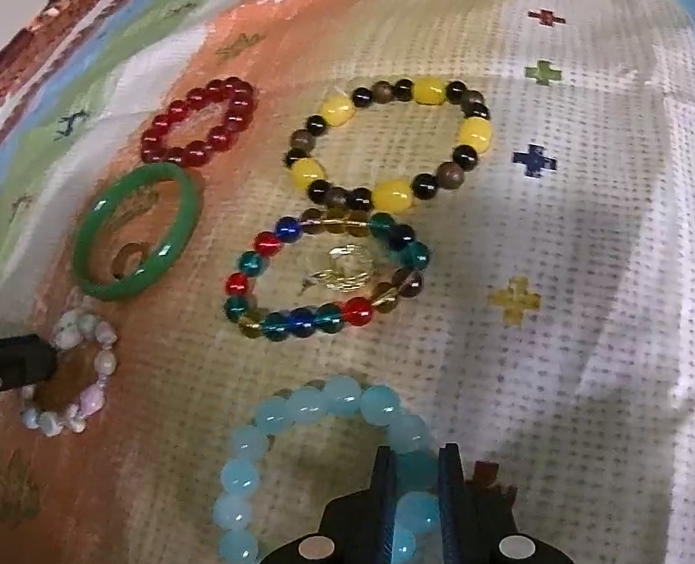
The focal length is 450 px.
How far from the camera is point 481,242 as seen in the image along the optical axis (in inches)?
5.58

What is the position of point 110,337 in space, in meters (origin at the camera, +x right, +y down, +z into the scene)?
(-0.099, 0.019, 0.169)

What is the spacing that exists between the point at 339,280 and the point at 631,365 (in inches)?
3.73

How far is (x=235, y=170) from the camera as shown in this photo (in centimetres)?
19.8

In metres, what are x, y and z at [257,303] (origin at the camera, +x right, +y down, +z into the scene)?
(-0.032, 0.007, 0.158)

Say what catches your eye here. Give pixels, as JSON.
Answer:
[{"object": "light blue bead bracelet", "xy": [277, 426]}]

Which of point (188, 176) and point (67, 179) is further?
point (67, 179)

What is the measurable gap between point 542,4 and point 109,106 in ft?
0.964

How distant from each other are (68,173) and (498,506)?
30.7 cm

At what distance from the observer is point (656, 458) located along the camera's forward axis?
0.092 meters

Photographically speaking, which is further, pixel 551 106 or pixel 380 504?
pixel 551 106

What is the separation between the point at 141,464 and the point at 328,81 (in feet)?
0.617

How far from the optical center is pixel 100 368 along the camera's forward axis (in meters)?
0.163

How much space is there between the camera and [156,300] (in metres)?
0.174

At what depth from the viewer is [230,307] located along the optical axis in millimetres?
154

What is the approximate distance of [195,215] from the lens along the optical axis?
19.2cm

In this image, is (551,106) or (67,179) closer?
(551,106)

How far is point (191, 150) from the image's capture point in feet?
0.697
